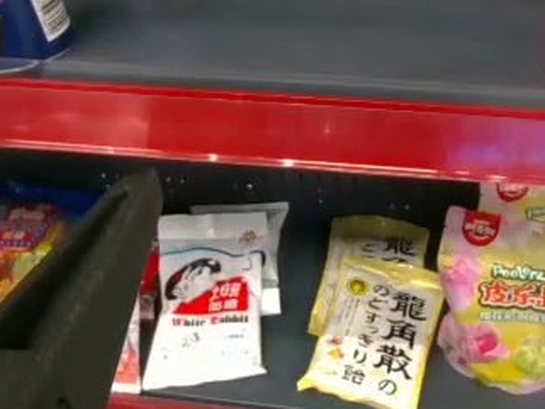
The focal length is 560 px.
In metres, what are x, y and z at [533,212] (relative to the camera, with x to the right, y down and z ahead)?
(0.257, 0.008, 0.529)

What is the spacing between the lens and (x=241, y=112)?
0.303 metres

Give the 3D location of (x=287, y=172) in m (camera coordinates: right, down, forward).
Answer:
(0.023, -0.044, 0.772)

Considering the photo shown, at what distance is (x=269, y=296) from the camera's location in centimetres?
68.9

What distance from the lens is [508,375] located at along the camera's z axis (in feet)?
1.937

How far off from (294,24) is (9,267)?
566 millimetres

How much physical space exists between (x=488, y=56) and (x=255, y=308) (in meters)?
0.443

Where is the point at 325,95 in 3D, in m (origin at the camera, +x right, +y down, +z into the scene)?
(0.028, -0.058, 0.297)

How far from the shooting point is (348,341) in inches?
25.09

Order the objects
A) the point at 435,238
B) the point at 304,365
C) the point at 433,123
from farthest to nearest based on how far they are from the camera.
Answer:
1. the point at 435,238
2. the point at 304,365
3. the point at 433,123

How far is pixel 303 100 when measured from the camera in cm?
29.4

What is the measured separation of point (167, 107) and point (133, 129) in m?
0.025

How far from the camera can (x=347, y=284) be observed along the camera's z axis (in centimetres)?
69.0

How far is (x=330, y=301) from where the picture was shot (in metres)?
0.687

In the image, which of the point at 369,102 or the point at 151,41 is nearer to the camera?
the point at 369,102

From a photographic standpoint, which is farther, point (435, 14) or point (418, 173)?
point (435, 14)

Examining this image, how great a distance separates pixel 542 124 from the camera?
0.898ft

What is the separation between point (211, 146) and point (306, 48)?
83 mm

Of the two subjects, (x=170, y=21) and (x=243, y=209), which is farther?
(x=243, y=209)

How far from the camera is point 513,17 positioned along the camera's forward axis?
0.343m

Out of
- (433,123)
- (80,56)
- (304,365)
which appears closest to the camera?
(433,123)

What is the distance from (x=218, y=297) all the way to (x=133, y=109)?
401 mm

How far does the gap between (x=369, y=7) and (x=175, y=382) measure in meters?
0.467
